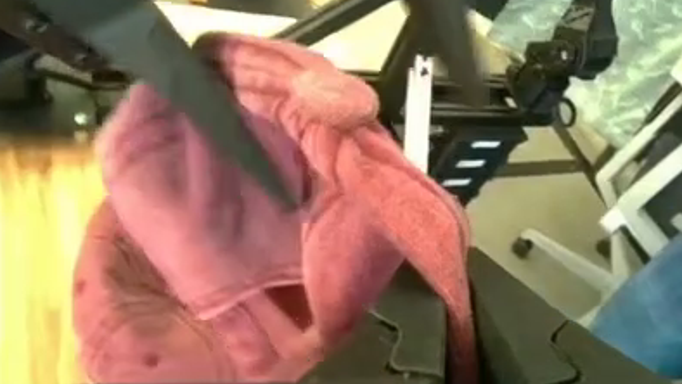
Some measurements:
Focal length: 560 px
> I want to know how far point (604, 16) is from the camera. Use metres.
0.672
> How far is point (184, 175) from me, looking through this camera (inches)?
6.2
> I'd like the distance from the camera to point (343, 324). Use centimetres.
11.4
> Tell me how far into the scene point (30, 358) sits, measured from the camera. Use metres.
0.410
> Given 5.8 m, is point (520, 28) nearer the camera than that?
Yes
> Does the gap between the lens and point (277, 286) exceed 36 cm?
No
